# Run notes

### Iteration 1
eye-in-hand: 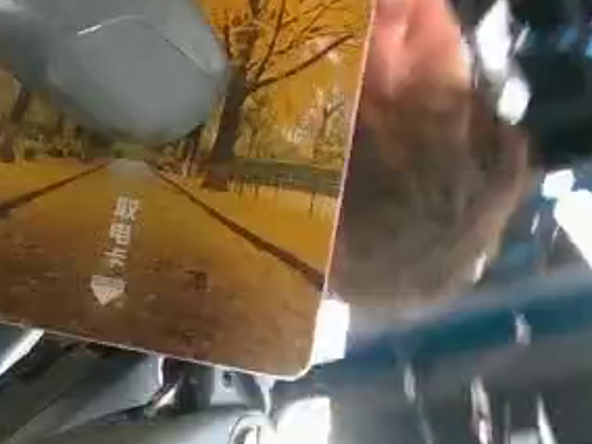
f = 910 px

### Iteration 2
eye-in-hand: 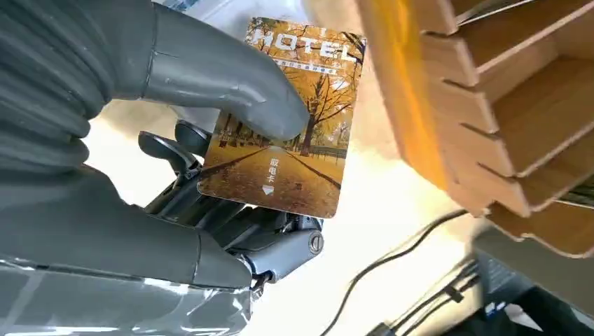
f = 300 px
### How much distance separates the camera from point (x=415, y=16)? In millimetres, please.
150 millimeters

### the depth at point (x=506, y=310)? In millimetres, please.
575 millimeters

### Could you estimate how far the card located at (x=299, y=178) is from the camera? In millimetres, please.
122 millimeters

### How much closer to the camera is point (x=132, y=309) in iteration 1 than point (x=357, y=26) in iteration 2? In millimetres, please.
96 millimeters


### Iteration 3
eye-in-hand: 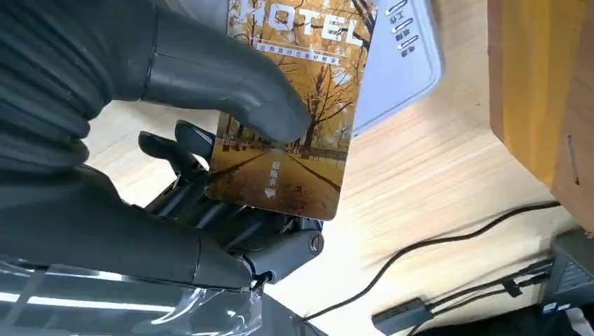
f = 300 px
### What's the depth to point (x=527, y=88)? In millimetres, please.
147 millimeters

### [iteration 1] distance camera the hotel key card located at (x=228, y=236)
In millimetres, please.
120 millimeters

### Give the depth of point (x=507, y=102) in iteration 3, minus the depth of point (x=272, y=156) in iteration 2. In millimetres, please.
51 millimeters


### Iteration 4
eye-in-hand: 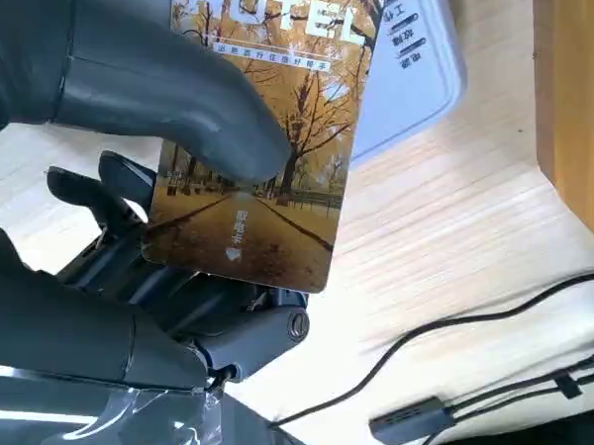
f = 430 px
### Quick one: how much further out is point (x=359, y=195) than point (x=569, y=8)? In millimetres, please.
78 millimeters


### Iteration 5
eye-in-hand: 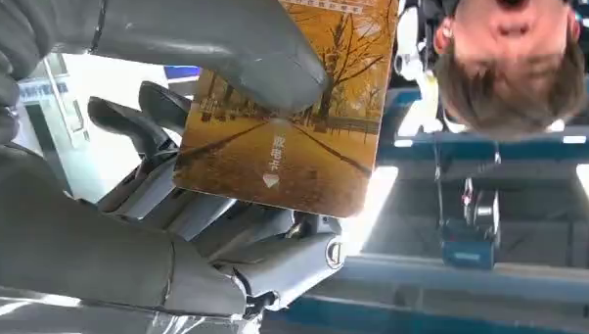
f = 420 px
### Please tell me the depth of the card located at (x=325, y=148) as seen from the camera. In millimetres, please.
121 millimeters


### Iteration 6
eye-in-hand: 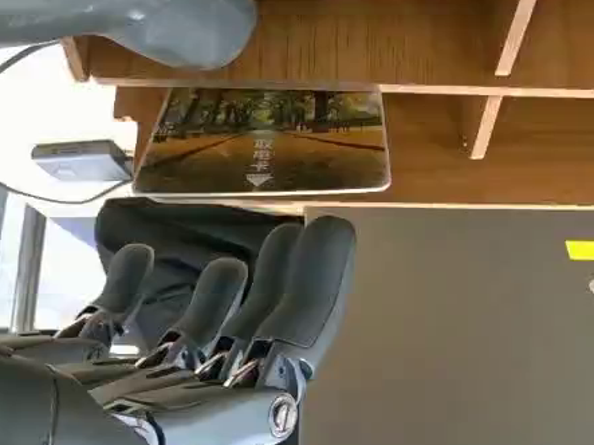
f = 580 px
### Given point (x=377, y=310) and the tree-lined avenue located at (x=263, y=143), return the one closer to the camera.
the tree-lined avenue located at (x=263, y=143)

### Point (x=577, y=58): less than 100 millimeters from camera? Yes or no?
no

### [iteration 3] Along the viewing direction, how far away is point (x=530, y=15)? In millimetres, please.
126 millimeters

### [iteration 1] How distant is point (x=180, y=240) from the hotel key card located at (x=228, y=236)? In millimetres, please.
6 millimeters

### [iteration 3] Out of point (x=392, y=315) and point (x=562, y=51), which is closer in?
point (x=562, y=51)

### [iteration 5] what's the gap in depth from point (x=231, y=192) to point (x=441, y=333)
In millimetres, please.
1972 millimeters

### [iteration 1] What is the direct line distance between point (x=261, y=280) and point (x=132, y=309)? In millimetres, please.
18 millimeters

